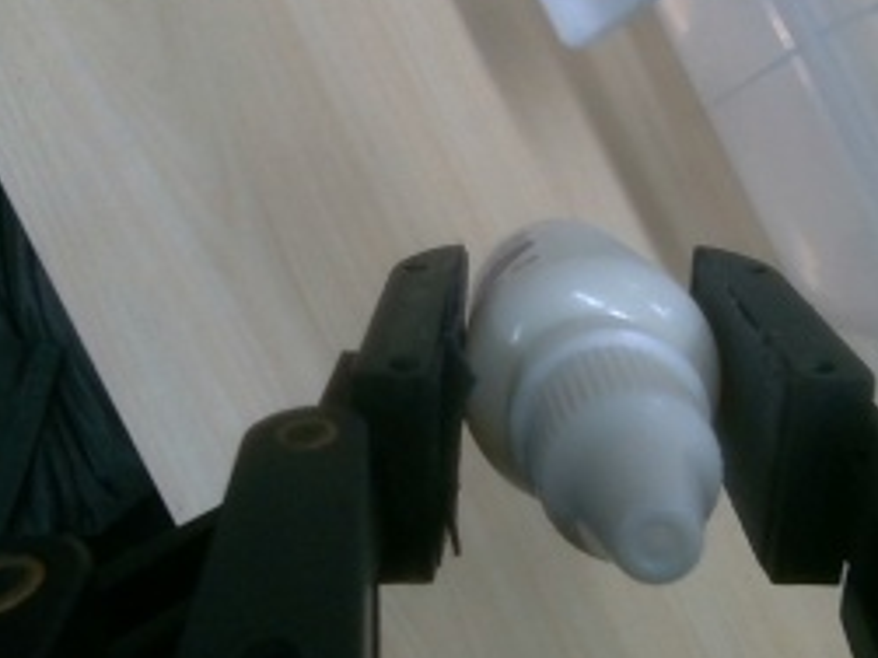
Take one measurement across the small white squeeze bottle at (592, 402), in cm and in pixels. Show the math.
Real span: about 2.8 cm
Opposite edges: (469, 407), (713, 398)
Apparent span = sqrt((713 - 469)^2 + (407 - 398)^2) = 244 px
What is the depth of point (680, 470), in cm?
6.7
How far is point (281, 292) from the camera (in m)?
0.251
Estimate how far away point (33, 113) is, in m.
0.247
